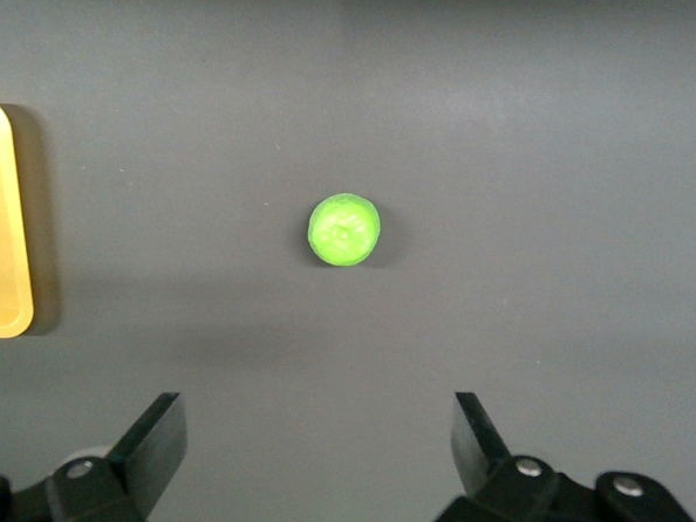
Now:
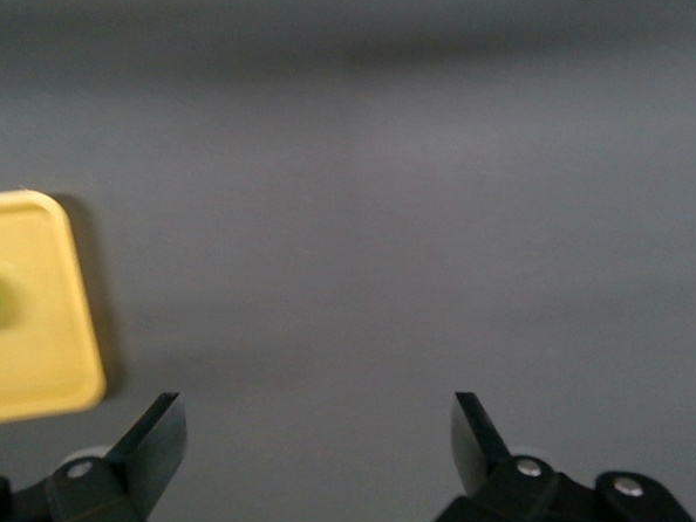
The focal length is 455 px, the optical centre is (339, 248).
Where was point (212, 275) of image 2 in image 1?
[164, 217]
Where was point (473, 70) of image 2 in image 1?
[489, 21]
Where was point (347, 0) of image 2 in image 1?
out of view
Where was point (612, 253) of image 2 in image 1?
[625, 260]
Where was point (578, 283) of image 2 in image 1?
[579, 289]
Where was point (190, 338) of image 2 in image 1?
[134, 283]
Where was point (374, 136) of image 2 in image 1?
[362, 84]
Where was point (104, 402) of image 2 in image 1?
[38, 336]
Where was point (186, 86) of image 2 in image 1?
[159, 0]
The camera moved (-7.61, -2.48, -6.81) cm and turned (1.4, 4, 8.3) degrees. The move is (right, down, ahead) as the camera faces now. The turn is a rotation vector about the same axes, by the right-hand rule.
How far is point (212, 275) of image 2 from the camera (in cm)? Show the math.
Same point in image 1: (164, 217)
Lens distortion: small
Without the rotation = (164, 217) rotated by (-1.4, -4, -8.3) degrees = (125, 256)
Parallax in x = 125 − 212 = -87 px
Pixels from centre = 125 − 339 = -214 px
Depth = (focal length × move right − pixels from centre × move ahead) / parallax = (455 × (-7.61) − (-214) × (-6.81)) / (-87) = (-3462.55 − 1457.34) / (-87) = -4919.89 / (-87) = 56.6 cm
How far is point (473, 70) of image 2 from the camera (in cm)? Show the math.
Same point in image 1: (489, 21)
Lens distortion: small
Without the rotation = (489, 21) rotated by (-1.4, -4, -8.3) degrees = (421, 22)
Parallax in x = 421 − 473 = -52 px
Pixels from centre = 421 − 339 = 82 px
Depth = (focal length × move right − pixels from centre × move ahead) / parallax = (455 × (-7.61) − 82 × (-6.81)) / (-52) = (-3462.55 − (-558.42)) / (-52) = -2904.13 / (-52) = 55.8 cm
